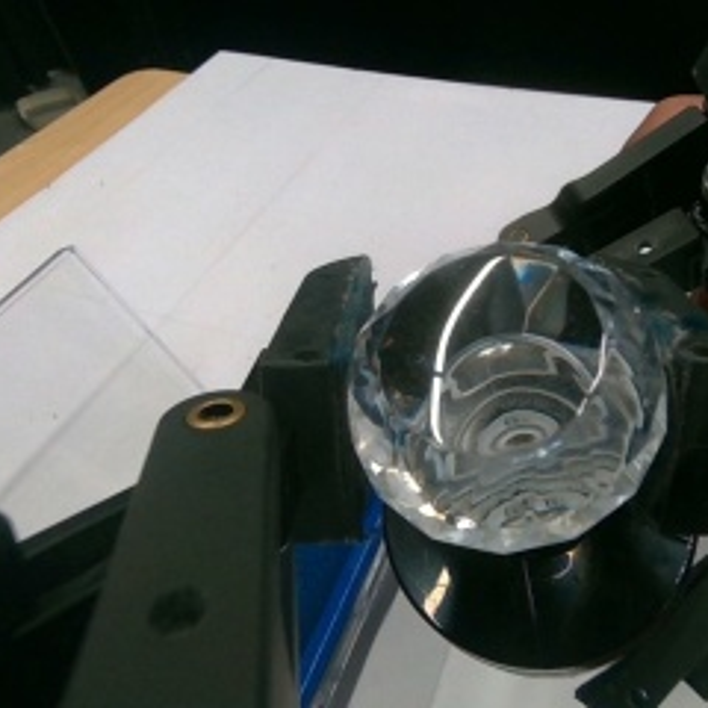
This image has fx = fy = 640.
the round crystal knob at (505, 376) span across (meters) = 0.041
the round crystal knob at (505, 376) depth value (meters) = 0.085
